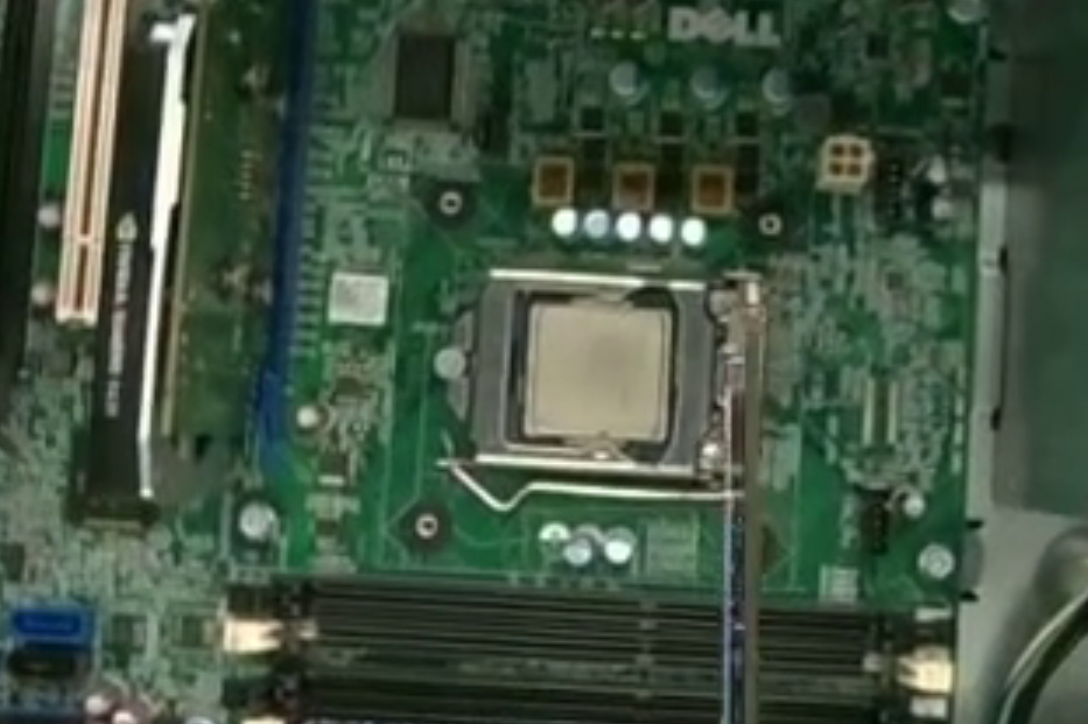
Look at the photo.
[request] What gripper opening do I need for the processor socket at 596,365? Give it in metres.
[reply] 0.055
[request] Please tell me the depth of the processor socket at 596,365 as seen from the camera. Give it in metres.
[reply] 0.319
